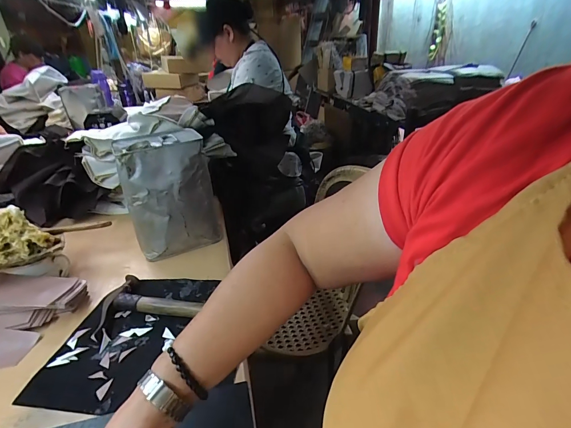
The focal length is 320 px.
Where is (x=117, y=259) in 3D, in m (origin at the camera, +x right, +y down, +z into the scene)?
(-0.337, 0.091, 0.646)

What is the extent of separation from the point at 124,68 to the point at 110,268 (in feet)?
4.27

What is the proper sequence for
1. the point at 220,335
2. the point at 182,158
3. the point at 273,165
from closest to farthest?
the point at 220,335
the point at 182,158
the point at 273,165

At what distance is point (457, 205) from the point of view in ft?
0.59

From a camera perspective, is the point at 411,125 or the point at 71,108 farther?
the point at 411,125

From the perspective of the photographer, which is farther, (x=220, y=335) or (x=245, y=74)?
(x=245, y=74)

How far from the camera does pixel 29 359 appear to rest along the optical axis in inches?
17.53

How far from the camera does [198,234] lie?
650 millimetres

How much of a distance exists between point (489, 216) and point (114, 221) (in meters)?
0.81

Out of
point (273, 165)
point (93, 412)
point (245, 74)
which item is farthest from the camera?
point (245, 74)

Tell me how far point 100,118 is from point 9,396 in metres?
1.03

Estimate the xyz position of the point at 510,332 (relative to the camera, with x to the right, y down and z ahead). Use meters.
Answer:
(0.084, 0.044, 0.120)

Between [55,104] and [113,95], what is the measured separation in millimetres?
287

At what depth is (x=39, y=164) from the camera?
793 millimetres

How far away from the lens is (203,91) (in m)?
1.71

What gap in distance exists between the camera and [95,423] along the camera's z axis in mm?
348

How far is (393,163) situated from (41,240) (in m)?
0.58

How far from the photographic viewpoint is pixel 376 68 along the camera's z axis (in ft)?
7.74

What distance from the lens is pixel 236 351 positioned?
30.5 cm

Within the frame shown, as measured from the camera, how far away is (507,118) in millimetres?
174

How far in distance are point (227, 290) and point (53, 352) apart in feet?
1.08

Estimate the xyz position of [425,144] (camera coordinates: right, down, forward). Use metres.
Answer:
(0.094, -0.047, 0.216)

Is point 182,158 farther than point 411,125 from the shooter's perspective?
No
